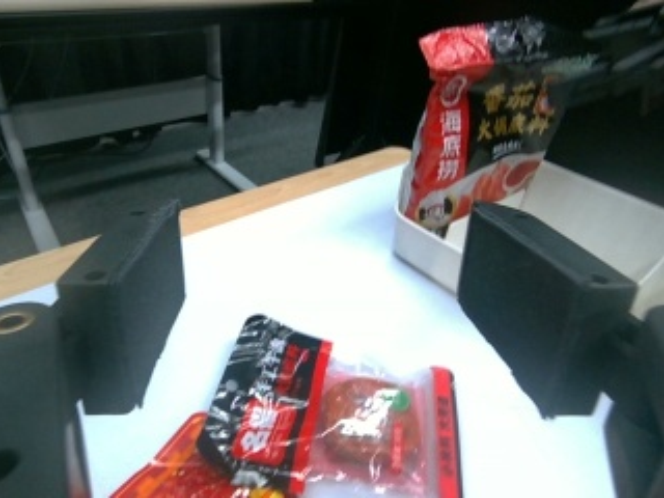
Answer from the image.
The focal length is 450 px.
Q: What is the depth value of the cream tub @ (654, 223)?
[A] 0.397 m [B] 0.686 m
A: A
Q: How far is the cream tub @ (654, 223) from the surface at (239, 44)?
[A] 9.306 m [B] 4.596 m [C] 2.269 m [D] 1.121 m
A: C
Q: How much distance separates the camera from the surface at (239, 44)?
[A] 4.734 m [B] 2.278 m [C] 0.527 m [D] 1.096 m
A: B
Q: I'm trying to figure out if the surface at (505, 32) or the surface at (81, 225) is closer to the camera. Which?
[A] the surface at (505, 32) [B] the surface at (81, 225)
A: A
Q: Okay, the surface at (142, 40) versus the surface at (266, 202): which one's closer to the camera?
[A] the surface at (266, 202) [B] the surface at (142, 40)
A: A
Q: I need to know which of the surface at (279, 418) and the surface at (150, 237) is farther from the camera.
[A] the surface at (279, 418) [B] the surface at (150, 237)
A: A
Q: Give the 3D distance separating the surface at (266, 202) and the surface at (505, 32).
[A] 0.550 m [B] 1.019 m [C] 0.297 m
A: C
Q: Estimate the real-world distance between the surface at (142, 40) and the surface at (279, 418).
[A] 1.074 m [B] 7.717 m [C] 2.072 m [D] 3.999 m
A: C
